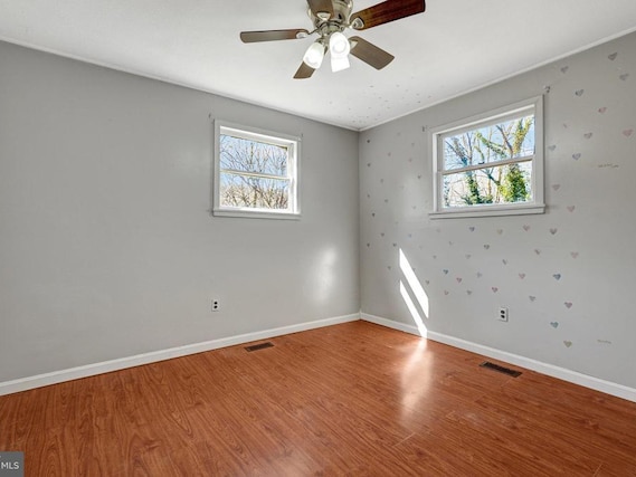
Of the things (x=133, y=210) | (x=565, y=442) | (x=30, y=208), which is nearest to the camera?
(x=565, y=442)

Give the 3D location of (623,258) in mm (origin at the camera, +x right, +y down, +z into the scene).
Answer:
(2152, 142, 2394)

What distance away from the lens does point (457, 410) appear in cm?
215

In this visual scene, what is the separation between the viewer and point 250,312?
11.3ft

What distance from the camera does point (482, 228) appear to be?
3.17m

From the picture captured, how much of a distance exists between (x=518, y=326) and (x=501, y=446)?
4.59ft

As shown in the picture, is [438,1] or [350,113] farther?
[350,113]

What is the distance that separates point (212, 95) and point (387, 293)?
298 cm

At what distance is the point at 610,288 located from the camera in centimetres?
245

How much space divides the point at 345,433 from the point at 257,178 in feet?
8.62

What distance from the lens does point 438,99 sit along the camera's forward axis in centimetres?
346

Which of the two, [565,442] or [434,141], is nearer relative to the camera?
[565,442]

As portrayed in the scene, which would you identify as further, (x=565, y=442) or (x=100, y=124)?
(x=100, y=124)

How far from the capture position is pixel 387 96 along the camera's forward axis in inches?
132

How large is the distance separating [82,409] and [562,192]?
12.5 feet

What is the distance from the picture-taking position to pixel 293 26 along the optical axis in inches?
86.7

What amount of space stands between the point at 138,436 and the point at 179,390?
1.80ft

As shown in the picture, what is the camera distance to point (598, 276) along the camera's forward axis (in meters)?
2.49

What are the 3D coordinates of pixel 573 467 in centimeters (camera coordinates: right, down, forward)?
(125, 112, 165)

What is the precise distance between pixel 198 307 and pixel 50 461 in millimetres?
1610

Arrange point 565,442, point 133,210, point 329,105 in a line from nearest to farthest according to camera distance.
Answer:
point 565,442 < point 133,210 < point 329,105

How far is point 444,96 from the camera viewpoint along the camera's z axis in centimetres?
338

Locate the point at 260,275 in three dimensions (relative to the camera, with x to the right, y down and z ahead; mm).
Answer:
(-627, 403, 3526)
